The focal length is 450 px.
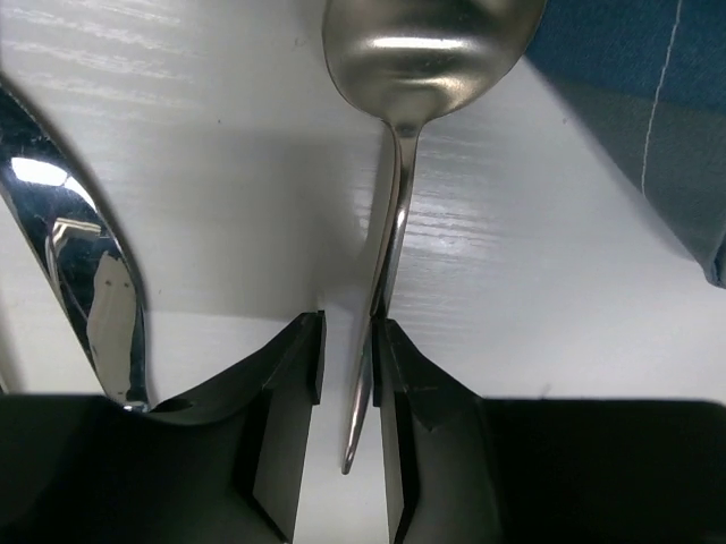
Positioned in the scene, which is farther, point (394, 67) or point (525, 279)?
point (525, 279)

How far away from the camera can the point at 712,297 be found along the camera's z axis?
190mm

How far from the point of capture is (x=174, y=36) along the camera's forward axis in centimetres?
9.7

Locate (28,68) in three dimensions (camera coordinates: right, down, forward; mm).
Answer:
(-72, -45, 95)

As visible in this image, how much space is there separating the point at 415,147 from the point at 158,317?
0.309ft

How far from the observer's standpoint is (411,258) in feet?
0.479

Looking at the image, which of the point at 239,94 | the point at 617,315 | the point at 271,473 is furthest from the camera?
the point at 617,315

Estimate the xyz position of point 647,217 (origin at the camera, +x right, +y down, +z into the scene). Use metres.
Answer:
(0.099, -0.021, 0.154)

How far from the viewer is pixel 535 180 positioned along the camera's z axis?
0.136 meters

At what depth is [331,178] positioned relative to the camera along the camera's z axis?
0.399ft

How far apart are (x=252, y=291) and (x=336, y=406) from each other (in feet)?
0.222

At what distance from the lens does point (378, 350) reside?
136mm

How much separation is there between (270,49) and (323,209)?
0.043 m

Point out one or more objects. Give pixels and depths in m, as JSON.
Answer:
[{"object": "knife blade", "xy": [85, 295], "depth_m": 0.128}, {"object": "handle", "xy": [362, 391], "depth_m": 0.176}, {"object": "spoon", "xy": [422, 45], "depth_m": 0.095}]

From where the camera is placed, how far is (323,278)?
0.470 feet

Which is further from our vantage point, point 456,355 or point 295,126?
point 456,355

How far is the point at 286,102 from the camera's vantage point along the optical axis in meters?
0.108

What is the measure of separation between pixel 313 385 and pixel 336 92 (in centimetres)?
8.8
